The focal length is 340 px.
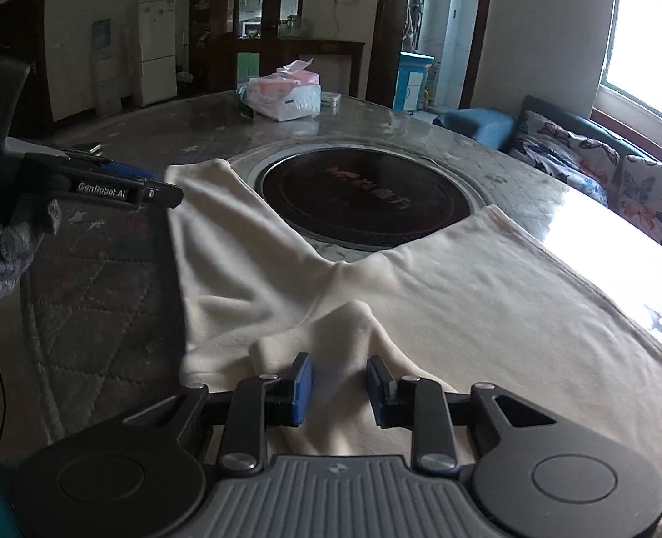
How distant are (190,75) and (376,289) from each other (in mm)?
4671

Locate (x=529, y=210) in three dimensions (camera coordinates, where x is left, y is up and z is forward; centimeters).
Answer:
(-23.8, 7.3, 34.9)

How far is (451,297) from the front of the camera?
21.7cm

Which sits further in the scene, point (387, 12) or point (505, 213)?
point (387, 12)

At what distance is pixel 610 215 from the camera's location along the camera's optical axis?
1.296 ft

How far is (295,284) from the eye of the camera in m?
0.213

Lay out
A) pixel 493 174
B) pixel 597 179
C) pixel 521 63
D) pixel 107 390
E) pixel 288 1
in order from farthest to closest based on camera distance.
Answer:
pixel 288 1 → pixel 521 63 → pixel 597 179 → pixel 493 174 → pixel 107 390

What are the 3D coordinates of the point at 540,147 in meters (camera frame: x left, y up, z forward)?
(-1.052, 0.628, 1.380)

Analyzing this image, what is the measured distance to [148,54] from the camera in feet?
9.145

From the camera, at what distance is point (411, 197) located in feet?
1.113

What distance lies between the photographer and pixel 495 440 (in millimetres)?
59

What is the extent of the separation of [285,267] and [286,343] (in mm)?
68

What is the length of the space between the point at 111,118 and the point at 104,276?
4.049 m

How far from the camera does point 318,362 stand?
6.41 inches

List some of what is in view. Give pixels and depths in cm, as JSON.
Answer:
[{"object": "tissue pack", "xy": [288, 97], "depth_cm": 48.9}, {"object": "sofa", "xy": [610, 171], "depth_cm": 123.4}, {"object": "dark round cooker", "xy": [365, 199], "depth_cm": 32.8}, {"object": "cream cloth", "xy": [451, 294], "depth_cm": 21.9}, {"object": "shiny round tabletop", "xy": [165, 117], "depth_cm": 55.0}]

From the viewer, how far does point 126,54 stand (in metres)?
2.771

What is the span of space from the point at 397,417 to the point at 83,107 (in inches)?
185.51

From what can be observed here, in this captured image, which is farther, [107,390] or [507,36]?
[507,36]
